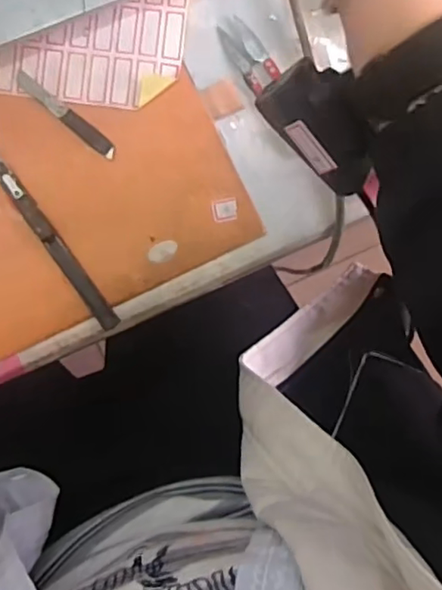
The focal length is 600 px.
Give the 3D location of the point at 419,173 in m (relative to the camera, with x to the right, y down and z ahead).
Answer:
(0.092, -0.056, 0.276)

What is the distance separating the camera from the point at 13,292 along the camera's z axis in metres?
0.381

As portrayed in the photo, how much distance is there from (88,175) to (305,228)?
146 millimetres

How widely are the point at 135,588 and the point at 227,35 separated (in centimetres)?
33.7

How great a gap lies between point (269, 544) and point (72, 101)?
0.294 meters

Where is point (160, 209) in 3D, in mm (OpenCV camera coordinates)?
(-40, -56, 390)

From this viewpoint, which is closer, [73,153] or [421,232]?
[421,232]

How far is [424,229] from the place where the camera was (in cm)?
28.2

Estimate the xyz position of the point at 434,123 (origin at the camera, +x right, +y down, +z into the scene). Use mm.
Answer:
(94, -75, 263)

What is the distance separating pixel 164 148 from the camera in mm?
390

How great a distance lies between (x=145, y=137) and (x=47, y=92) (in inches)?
2.77

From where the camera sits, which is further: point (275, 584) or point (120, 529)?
point (120, 529)

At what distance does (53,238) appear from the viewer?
0.382 meters

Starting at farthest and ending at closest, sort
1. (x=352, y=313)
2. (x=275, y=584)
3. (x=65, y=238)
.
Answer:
(x=352, y=313), (x=65, y=238), (x=275, y=584)

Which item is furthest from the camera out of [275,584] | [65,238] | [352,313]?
[352,313]

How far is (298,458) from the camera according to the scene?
369 mm

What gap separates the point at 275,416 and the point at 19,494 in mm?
190

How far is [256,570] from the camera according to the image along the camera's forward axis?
0.266m

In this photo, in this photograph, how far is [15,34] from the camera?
1.241 ft

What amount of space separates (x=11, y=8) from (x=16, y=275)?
6.49 inches

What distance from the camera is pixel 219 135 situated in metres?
0.391

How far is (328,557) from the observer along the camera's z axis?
0.251 m
